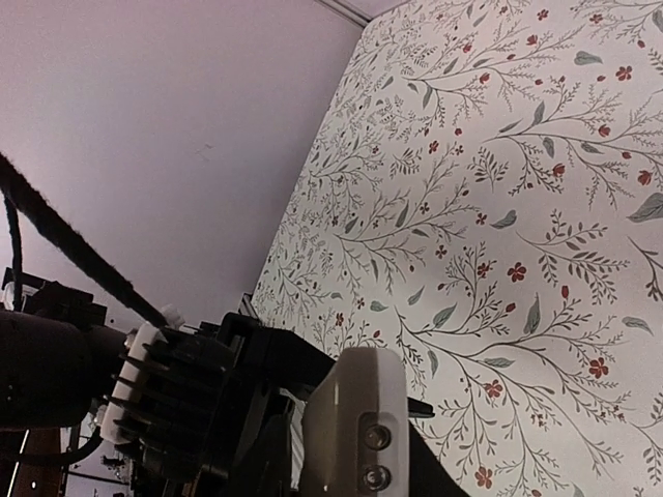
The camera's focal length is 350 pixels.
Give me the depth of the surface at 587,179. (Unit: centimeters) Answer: 22.3 centimeters.
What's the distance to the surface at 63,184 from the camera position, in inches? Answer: 22.9 inches.
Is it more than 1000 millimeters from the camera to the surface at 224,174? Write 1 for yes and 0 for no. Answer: 0
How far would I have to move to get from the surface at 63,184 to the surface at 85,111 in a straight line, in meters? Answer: 0.159 meters.
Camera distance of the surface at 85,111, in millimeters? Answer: 565 millimeters.
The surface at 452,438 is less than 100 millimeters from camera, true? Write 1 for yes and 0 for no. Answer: 0
